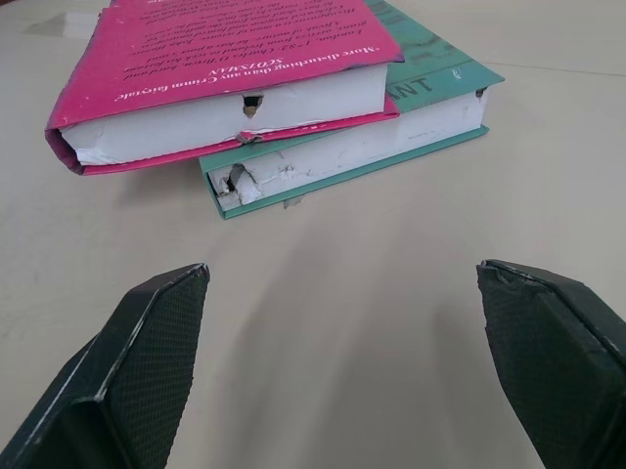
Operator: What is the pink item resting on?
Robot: A teal book
Operator: How much farther from the viewer is the surface at 366,361 than the surface at 93,350?
Robot: 66 mm
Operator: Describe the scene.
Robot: Two thick hardcover books, one pink and one teal, are stacked at an angle on a pale, smooth surface. Both have some damage along their page edges. Two dark gripper fingers reach in from the lower corners.
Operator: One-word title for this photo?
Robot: Books
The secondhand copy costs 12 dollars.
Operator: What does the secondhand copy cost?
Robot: The secondhand copy costs 12 dollars.
Operator: Would you say the surface at 287,234 or the surface at 322,324 is farther from the camera?
Robot: the surface at 287,234
